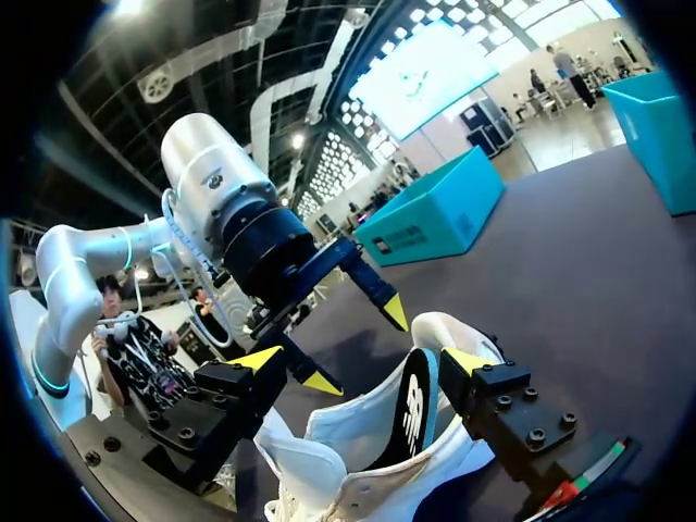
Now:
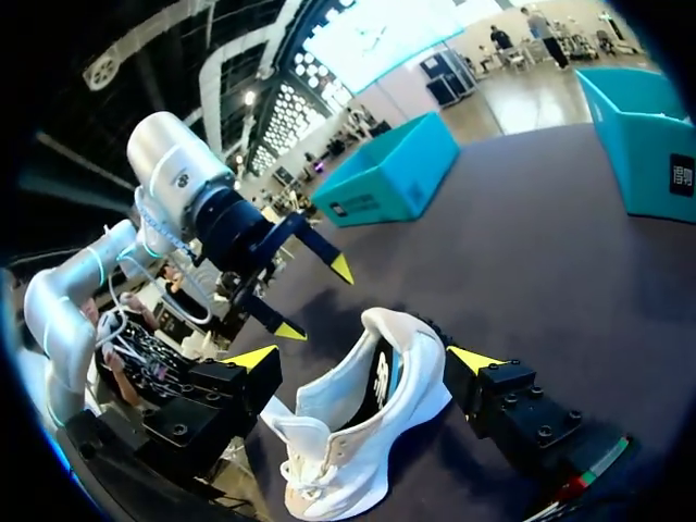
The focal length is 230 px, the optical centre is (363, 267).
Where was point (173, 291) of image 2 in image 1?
[202, 314]
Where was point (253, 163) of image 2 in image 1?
[298, 208]
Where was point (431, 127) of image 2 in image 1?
[476, 160]
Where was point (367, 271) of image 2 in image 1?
[413, 308]
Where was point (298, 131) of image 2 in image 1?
[344, 180]
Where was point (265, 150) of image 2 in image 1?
[311, 196]
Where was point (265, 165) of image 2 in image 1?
[310, 212]
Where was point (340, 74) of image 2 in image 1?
[385, 119]
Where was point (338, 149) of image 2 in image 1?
[382, 201]
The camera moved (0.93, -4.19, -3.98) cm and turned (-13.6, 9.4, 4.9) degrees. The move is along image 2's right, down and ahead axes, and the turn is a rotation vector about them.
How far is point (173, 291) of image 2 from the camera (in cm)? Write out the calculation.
Same point in image 1: (202, 314)
Lens distortion: too large to triangulate
Depth by eye ≈ 225.7 cm
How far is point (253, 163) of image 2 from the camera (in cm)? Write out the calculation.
Same point in image 1: (298, 208)
Lens distortion: too large to triangulate
Depth by eye ≈ 619.1 cm
